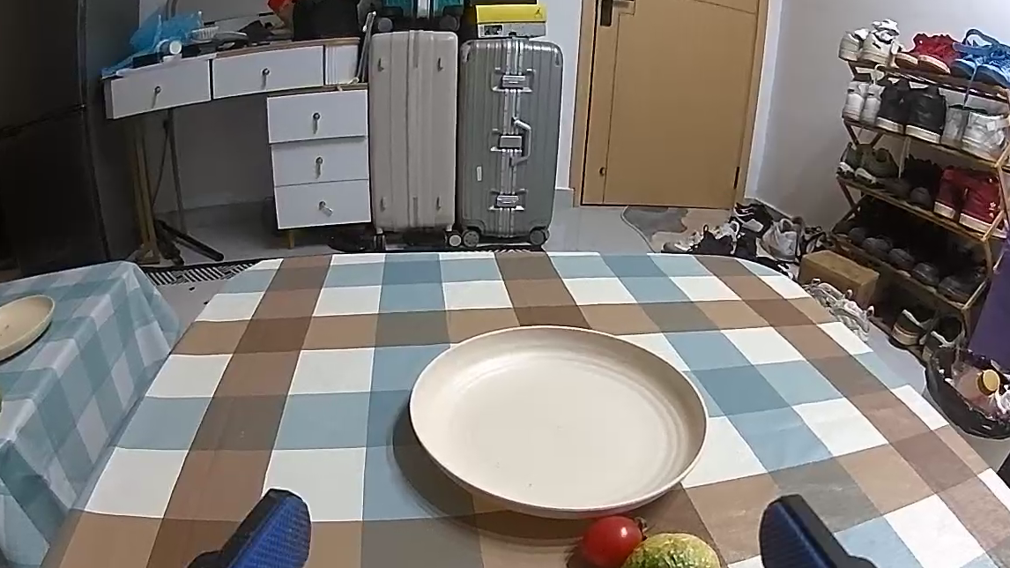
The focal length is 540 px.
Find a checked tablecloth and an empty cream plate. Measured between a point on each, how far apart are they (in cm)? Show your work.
Checked tablecloth: pixel (336, 350), depth ~ 44.6 cm
Empty cream plate: pixel (558, 429), depth ~ 36.7 cm
Offset in the image plane ~ 19.4 cm
Depth offset = 44.6 - 36.7 = 7.9 cm
Distance = sqrt(offset in the image plane**2 + depth offset**2) = sqrt(19.4**2 + 7.9**2) = 20.9 cm
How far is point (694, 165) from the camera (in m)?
2.498
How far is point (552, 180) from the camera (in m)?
1.872
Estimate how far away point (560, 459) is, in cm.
34.2
